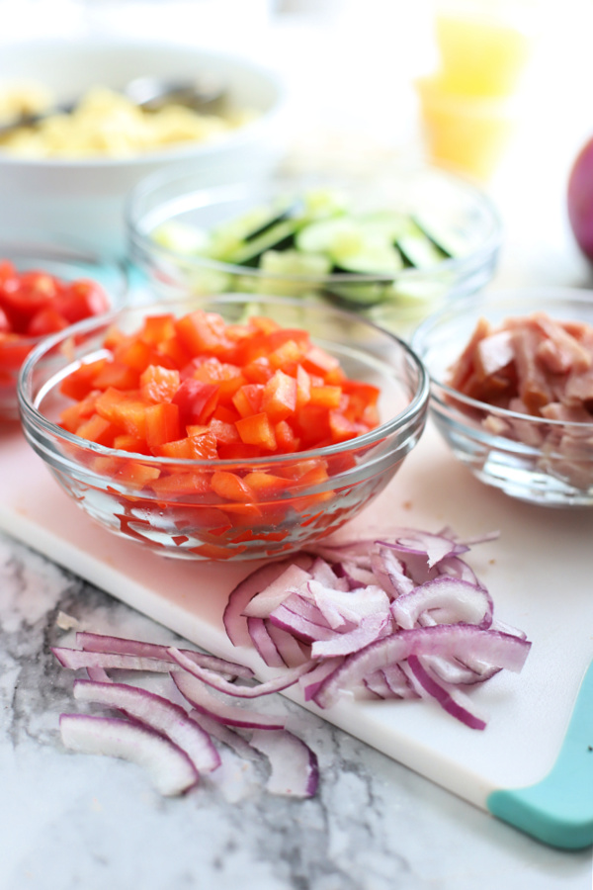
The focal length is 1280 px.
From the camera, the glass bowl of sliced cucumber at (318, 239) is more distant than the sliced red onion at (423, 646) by 16 centimeters.
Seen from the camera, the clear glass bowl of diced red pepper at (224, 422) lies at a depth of 39 centimeters.
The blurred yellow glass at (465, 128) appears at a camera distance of 70 centimeters.
